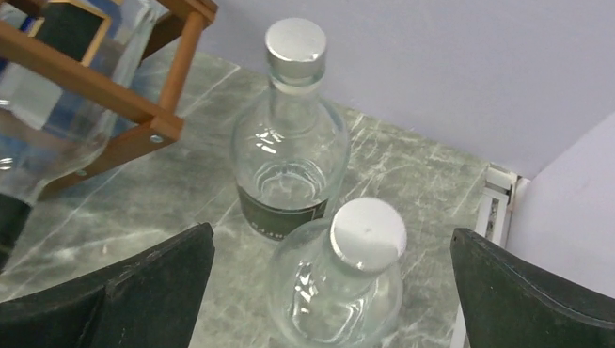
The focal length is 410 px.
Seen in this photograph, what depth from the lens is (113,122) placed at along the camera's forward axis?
0.296m

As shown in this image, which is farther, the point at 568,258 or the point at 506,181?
the point at 506,181

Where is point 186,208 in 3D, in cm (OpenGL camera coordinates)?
(-12.1, -3.5, -42.5)

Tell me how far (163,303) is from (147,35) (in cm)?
28.4

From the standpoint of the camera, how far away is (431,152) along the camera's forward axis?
477 millimetres

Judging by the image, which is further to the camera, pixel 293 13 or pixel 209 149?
pixel 209 149

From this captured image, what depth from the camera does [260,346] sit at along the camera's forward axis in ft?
1.212

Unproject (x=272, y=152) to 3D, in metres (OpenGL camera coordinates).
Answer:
(-0.024, 0.015, -0.292)

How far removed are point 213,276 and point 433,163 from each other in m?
0.272

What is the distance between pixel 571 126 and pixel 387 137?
0.637ft

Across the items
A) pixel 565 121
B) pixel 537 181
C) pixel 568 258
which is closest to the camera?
pixel 568 258

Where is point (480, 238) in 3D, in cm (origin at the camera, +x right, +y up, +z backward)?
(5.4, -2.0, -12.3)

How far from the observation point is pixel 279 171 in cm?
29.7

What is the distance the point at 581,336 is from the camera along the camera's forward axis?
0.204 feet

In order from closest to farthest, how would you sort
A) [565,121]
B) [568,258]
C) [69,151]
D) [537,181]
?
[69,151], [568,258], [565,121], [537,181]

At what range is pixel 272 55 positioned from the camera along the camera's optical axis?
0.217m

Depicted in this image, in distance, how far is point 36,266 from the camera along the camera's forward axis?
15.36 inches

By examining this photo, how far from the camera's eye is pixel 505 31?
0.342m

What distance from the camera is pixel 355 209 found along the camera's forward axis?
17.4cm

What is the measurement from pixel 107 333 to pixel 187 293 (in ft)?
0.137

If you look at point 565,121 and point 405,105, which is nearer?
point 565,121

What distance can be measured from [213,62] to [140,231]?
0.223 m

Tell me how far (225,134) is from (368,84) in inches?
6.69
